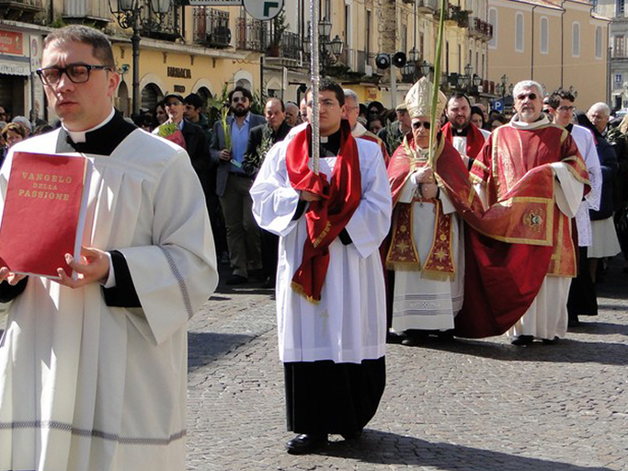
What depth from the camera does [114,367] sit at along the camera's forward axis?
3.52 m

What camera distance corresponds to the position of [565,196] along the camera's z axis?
34.0 feet

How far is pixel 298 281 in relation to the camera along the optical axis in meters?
6.90

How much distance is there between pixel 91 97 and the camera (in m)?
3.61

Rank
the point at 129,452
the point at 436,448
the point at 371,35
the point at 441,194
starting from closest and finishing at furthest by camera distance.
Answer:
the point at 129,452 < the point at 436,448 < the point at 441,194 < the point at 371,35

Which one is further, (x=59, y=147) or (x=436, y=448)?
(x=436, y=448)

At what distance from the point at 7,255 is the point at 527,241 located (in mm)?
7210

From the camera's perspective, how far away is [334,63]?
148 ft

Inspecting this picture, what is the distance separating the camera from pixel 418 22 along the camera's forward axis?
61.5m

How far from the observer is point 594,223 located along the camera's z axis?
14.3m

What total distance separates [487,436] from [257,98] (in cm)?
1504

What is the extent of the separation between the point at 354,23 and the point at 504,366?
42417mm

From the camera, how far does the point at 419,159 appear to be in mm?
10132

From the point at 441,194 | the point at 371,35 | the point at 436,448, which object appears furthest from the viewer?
the point at 371,35

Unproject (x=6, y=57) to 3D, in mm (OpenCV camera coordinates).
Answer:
(-5741, -3326, 24764)

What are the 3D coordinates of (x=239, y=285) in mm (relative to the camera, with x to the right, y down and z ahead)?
(-798, 537, 14103)

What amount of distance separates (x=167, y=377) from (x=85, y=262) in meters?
0.44

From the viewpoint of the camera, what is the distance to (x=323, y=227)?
6947 millimetres

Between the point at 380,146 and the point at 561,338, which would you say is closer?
the point at 380,146

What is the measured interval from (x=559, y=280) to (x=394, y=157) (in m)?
1.63

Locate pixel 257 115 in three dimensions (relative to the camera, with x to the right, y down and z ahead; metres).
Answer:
(-0.64, -1.38, 15.14)

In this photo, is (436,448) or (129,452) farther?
(436,448)

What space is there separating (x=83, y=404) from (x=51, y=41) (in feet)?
3.25
